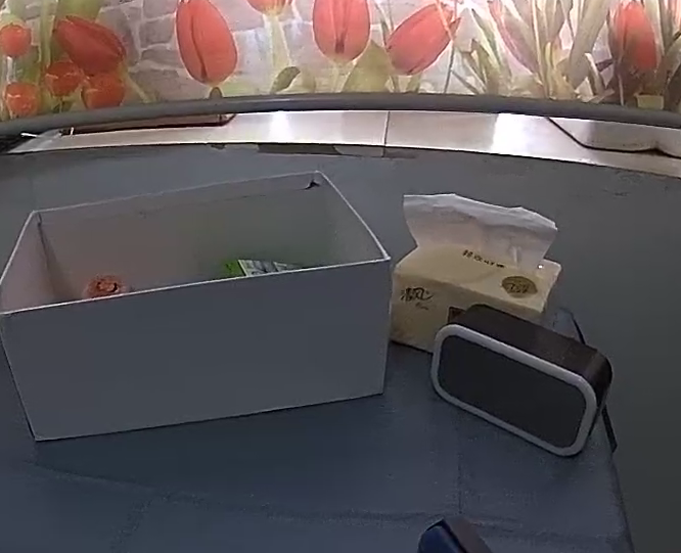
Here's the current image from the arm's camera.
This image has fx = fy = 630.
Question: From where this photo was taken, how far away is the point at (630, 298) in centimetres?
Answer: 70.9

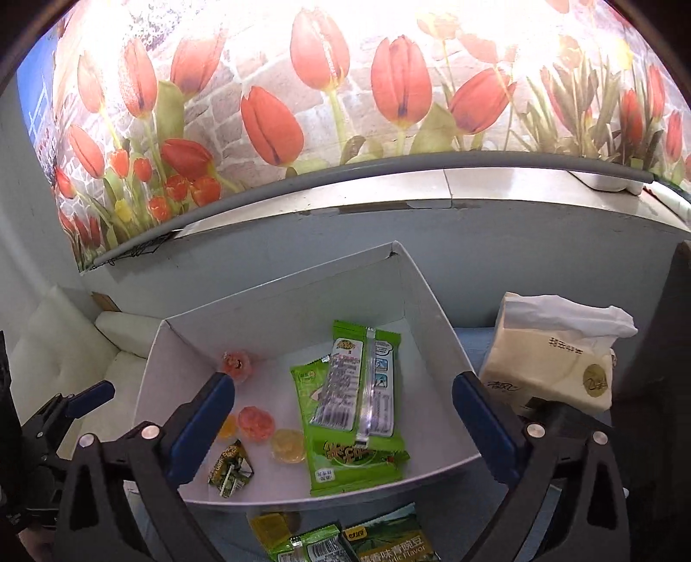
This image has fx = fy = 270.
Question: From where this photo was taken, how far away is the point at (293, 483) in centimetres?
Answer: 22.1

